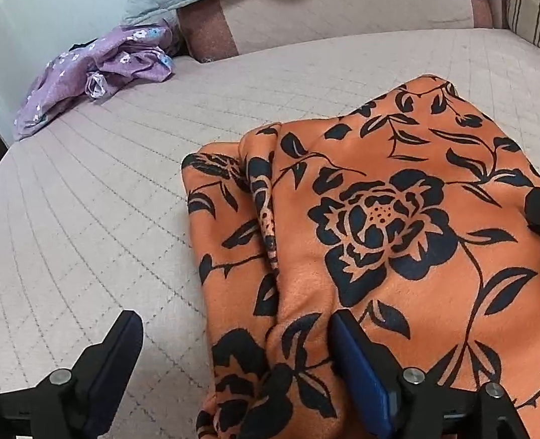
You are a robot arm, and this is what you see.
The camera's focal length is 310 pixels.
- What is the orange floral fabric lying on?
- It is lying on a pale, flat fabric-covered surface.
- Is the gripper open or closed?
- The gripper is open.
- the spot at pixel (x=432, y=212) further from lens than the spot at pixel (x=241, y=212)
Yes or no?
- no
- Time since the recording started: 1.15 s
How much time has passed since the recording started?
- 1.15 seconds have passed since the recording started.
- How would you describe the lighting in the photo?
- Bright and fairly even
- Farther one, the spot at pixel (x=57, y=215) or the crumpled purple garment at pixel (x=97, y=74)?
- the crumpled purple garment
